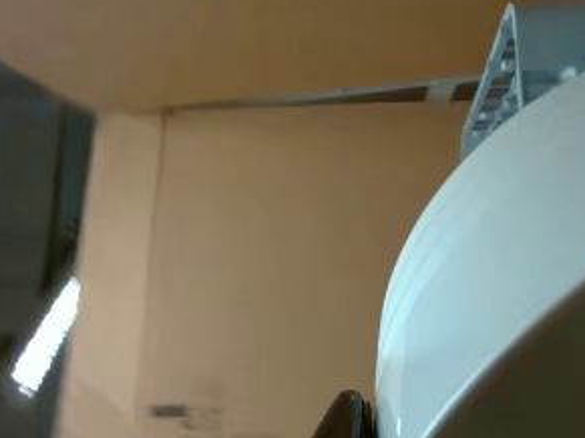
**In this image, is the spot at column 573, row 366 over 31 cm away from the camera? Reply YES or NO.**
NO

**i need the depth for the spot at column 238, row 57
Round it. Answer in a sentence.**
In this image, the depth of the spot at column 238, row 57 is roughly 98 cm.

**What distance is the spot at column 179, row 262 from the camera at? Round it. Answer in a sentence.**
The spot at column 179, row 262 is at a depth of 123 cm.

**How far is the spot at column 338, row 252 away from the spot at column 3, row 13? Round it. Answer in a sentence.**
The actual distance between the spot at column 338, row 252 and the spot at column 3, row 13 is close to 65 cm.

